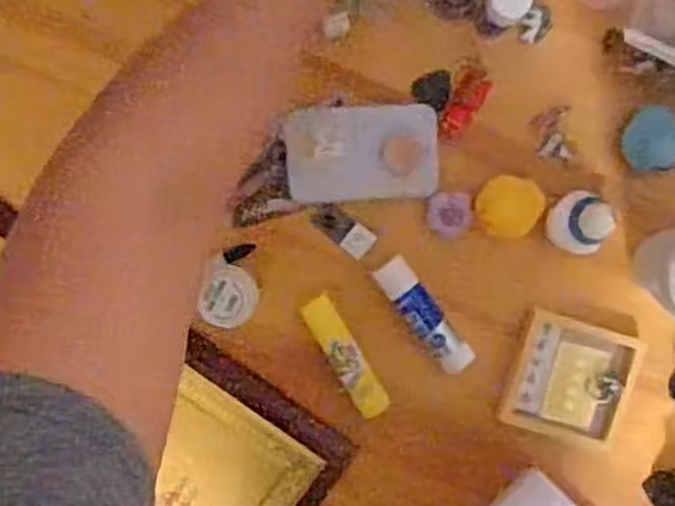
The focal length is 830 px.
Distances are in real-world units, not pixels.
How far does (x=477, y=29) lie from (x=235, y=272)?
0.243 m

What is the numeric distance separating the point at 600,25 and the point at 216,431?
15.97 inches

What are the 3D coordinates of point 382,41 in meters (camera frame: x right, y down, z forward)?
(0.034, -0.150, 0.593)

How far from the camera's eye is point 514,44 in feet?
1.971

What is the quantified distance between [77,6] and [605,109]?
15.58 inches

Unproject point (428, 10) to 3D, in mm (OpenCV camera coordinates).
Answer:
(65, -171, 584)

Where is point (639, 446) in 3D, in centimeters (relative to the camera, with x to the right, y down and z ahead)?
(23.5, 15.1, 61.9)

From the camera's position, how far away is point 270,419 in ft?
2.043

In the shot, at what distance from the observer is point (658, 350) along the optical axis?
0.614 meters

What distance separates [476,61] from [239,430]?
320 mm

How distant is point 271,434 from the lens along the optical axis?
617 mm

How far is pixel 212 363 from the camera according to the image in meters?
0.606

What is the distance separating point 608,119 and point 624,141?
0.075 ft

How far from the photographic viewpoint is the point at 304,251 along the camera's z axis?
0.610m

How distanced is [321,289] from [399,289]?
5.8 centimetres

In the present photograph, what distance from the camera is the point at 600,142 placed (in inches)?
23.94

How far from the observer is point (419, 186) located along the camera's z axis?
592 mm

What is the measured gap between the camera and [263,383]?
61.8cm
